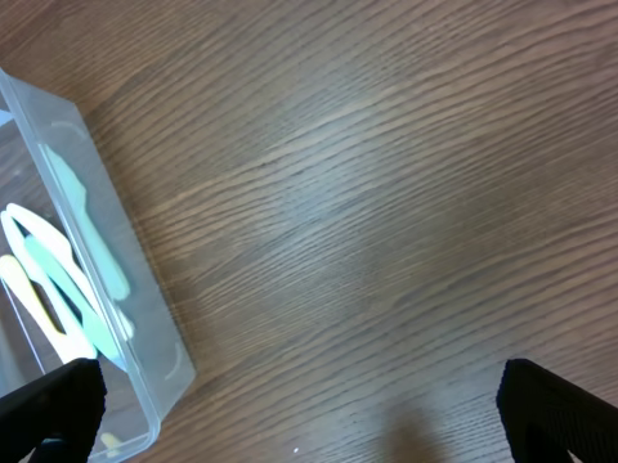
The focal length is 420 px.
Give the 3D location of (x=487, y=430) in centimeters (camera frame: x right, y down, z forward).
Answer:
(15.1, 16.9, 35.8)

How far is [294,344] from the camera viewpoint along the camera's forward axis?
37.8cm

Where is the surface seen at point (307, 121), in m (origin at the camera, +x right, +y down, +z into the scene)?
(-0.002, -0.095, 0.359)

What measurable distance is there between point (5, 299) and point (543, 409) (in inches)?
19.57

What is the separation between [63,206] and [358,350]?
0.264 metres

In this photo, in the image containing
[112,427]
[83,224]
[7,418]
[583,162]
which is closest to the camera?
[7,418]

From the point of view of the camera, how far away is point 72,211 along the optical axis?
30.2 centimetres

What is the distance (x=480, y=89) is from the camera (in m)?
0.336

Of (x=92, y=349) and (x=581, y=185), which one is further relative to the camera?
(x=92, y=349)

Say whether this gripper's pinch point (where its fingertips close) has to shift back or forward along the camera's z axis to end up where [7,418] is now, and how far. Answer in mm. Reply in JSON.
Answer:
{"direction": "back", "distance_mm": 30}

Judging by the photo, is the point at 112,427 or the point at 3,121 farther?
the point at 112,427

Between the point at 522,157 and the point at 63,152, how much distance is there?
37.2 cm

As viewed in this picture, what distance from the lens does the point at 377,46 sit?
345mm

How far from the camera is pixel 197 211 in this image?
0.381 meters

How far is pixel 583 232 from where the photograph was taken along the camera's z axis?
0.333m

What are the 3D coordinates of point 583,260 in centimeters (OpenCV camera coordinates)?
(21.7, 2.3, 33.5)

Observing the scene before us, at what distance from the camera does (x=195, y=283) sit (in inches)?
15.26

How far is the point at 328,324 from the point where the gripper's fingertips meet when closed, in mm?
282

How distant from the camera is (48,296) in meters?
0.407

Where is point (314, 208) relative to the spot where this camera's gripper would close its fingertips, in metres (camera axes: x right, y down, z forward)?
(0.008, -0.054, 0.270)

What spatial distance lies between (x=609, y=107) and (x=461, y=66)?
0.115m

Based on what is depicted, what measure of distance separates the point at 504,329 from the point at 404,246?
0.348 feet

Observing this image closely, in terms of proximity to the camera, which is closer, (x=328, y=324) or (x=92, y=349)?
(x=328, y=324)

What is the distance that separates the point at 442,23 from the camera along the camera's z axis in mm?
336

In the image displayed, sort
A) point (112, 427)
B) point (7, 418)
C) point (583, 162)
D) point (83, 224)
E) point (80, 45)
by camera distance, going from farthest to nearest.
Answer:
point (112, 427) → point (80, 45) → point (83, 224) → point (583, 162) → point (7, 418)

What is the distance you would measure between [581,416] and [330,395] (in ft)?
1.084

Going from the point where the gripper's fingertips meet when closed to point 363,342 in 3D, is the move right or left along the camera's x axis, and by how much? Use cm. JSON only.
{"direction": "right", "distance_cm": 5.1}
